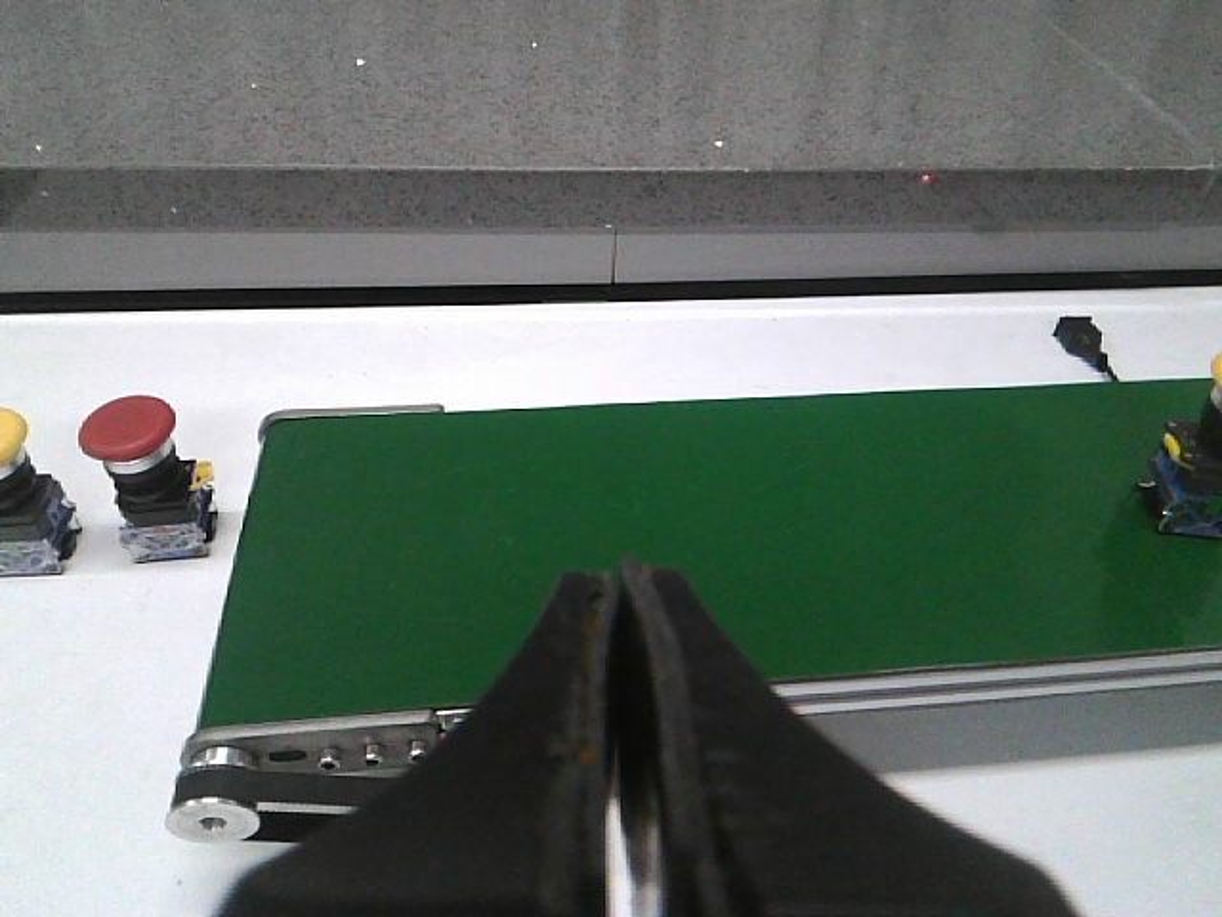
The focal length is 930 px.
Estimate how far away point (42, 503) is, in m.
0.42
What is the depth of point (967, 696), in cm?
34.3
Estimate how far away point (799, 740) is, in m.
0.07
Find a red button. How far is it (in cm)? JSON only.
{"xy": [128, 428], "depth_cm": 39.9}
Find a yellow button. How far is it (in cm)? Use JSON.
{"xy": [14, 428], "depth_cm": 39.9}
